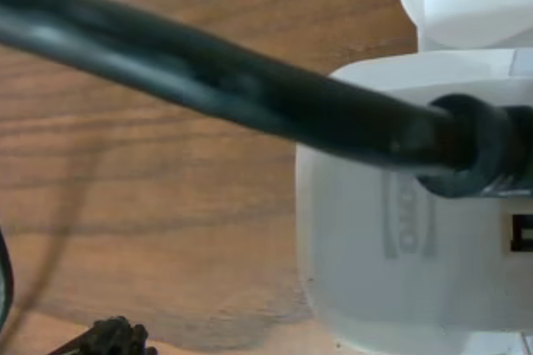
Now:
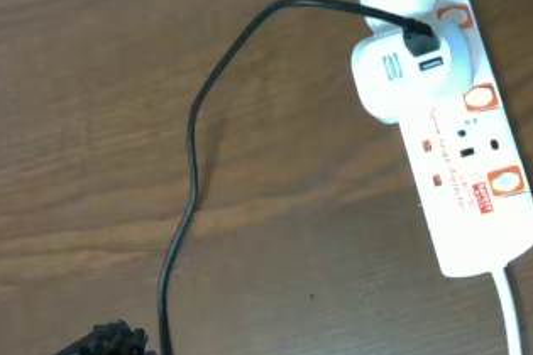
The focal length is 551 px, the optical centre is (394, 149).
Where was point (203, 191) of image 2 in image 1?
[41, 275]
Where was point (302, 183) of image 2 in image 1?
[209, 329]
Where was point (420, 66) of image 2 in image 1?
[513, 231]
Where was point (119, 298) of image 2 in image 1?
out of view
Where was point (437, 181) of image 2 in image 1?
out of view
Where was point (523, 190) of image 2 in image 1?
out of view
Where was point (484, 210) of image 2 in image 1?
out of view
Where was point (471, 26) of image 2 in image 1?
out of view
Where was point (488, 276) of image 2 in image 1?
out of view
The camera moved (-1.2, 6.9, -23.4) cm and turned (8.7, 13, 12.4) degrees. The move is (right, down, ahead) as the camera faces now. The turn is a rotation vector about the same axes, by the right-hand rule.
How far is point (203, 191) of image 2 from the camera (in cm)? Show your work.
Same point in image 1: (41, 275)
Lens distortion: small
With the camera's turn undone = (41, 275) rotated by (-8.7, -13, -12.4) degrees = (-144, 515)
Parallax in x = -144 − 203 = -347 px
Pixels from centre = -144 − 394 = -538 px
Depth = (focal length × move right − pixels from centre × move ahead) / parallax = (551 × (-1.2) − (-538) × (-23.4)) / (-347) = (-661.2 − 12589.2) / (-347) = -13250.4 / (-347) = 38.2 cm
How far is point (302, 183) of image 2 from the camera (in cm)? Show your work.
Same point in image 1: (209, 329)
Lens distortion: small
With the camera's turn undone = (209, 329) rotated by (-8.7, -13, -12.4) degrees = (99, 511)
Parallax in y = 511 − 183 = 328 px
Pixels from centre = 511 − 149 = 362 px
Depth = (focal length × move down − pixels from centre × move ahead) / parallax = (551 × 6.9 − 362 × (-23.4)) / 328 = (3801.9 − (-8470.8)) / 328 = 12272.7 / 328 = 37.4 cm
